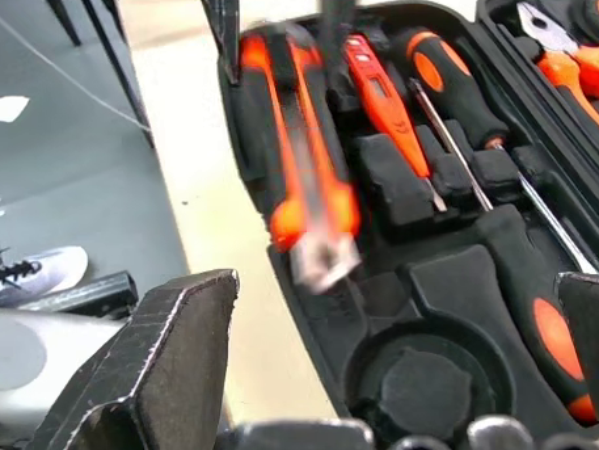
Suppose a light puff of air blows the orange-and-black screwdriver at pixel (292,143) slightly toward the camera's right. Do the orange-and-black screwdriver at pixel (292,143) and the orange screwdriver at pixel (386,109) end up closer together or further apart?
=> Closer together.
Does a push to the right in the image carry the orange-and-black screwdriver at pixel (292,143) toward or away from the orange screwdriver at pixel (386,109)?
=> Toward.
